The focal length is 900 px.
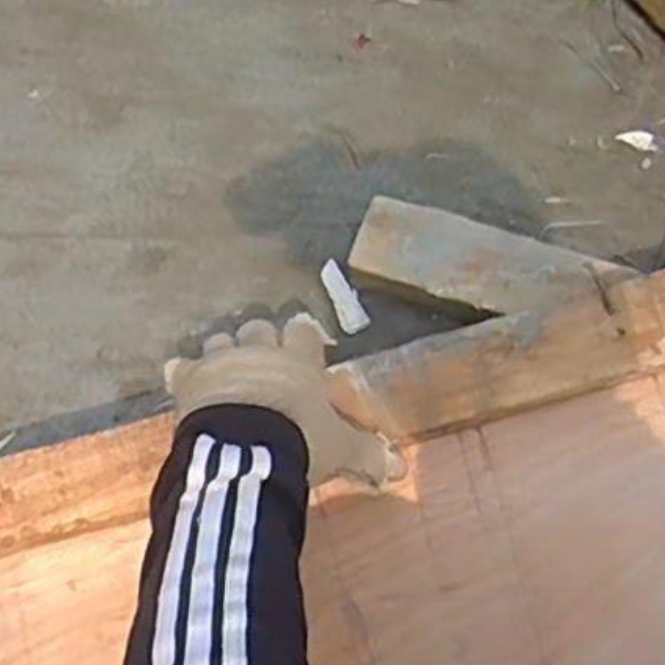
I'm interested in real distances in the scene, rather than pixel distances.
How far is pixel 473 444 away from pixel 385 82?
333mm

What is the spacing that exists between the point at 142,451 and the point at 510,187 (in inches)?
14.27

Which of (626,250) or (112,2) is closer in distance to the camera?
(626,250)

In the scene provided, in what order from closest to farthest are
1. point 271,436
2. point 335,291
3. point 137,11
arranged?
point 271,436, point 335,291, point 137,11

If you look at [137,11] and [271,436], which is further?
[137,11]

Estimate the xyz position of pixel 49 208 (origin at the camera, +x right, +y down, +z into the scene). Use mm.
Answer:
(-232, -101, 732)

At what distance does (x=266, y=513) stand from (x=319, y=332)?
18.8cm

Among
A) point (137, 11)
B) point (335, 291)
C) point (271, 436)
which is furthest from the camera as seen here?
point (137, 11)

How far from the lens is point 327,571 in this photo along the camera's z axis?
0.576 m

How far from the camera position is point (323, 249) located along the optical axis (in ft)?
2.323

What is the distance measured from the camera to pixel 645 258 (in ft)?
2.287

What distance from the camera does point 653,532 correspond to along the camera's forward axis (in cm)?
58.6

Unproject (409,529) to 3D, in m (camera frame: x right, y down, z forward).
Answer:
(0.049, 0.128, 0.585)

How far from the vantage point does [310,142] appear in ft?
2.451

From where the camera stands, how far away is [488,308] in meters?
0.645

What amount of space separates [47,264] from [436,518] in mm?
367

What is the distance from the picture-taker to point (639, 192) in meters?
0.715

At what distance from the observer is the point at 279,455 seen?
1.411 feet

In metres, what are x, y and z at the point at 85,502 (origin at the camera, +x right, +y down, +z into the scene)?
(-0.153, 0.106, 0.550)

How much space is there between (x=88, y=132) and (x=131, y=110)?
4.1 centimetres

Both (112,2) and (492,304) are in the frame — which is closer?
(492,304)

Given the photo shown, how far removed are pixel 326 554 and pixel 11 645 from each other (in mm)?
208

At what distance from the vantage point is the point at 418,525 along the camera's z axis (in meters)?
0.585
